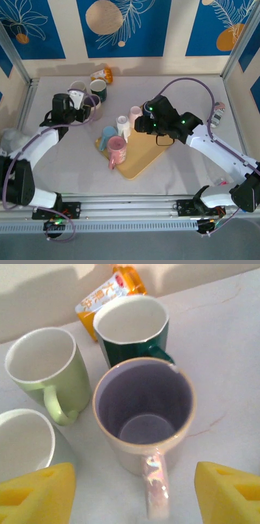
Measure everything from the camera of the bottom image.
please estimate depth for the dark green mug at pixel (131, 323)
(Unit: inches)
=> 9.7 inches
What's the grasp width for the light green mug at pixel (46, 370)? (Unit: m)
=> 0.075 metres
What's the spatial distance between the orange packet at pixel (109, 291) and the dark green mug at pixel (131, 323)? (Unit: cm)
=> 12.0 centimetres
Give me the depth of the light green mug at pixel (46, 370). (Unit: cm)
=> 27.7 centimetres
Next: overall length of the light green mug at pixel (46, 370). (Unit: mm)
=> 117 millimetres
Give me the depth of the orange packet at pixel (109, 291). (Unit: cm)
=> 33.2 centimetres
